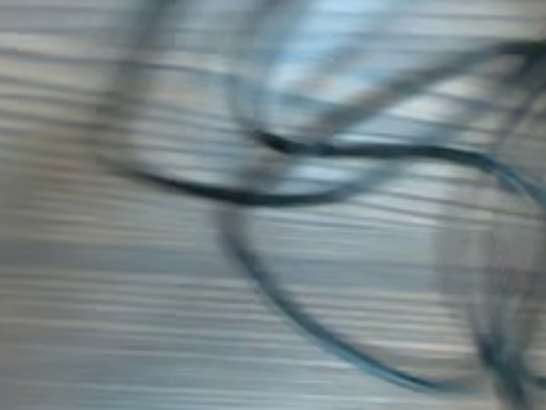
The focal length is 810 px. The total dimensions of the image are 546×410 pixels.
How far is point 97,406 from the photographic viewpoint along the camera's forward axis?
30.6cm

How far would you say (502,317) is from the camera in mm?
322

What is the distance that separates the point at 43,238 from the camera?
296mm

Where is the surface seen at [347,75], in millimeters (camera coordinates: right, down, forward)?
(29, -49, 302)

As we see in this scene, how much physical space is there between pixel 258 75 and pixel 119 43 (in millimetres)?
51

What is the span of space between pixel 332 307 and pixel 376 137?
0.07m

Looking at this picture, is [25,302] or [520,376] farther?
[520,376]

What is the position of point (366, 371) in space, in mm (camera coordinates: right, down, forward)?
(38, 66, 317)

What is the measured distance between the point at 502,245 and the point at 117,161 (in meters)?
0.15

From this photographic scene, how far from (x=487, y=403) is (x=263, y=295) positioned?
0.10m

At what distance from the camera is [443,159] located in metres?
0.31

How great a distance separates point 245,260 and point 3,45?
115 mm

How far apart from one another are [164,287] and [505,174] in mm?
140

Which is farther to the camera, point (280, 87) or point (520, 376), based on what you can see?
point (520, 376)

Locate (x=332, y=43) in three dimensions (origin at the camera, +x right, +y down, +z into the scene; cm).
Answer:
(2.3, -6.1, 30.0)

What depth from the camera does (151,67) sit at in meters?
0.29

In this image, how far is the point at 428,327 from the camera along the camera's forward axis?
0.32 meters

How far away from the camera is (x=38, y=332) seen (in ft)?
0.98

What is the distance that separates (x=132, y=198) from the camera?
298 mm

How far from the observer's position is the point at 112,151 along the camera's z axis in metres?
0.30
